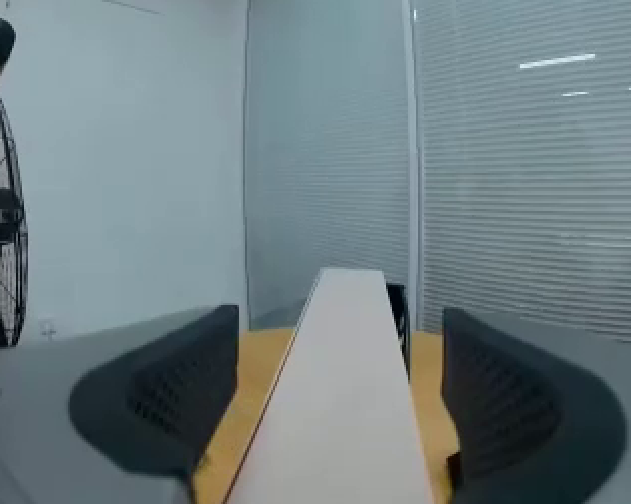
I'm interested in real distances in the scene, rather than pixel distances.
Give me the direct distance from point column 197, row 59 to point column 83, row 308.
Answer: Around 1.61 metres
Give the depth of point column 83, row 308 relative to the camera.
Answer: Around 1.48 metres
Less than 0.8 metres from the camera: is that where point column 197, row 59 is? Yes or no?
Answer: No
Quick one: depth of point column 459, row 207?
Answer: Around 0.93 metres
Work out whether point column 201, row 260 or point column 593, row 59 is the more distant one.
Answer: Point column 201, row 260
Which is the more distant of point column 575, row 99 and point column 224, row 163?
Answer: Point column 224, row 163
How far is it from point column 575, row 99 over to point column 224, row 163?
Answer: Around 1.85 metres
